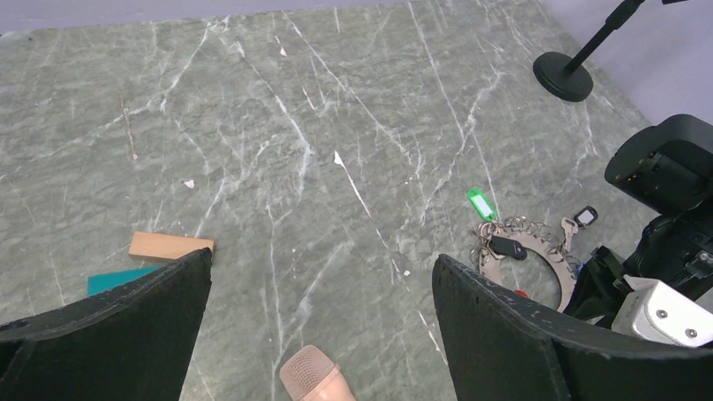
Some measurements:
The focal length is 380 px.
Horizontal side of the black-tagged key at column 505, row 246 where the fingertips appear: left
The correct sideways move for the gripper to avoid the green-tagged key at column 476, row 197 is to the left.
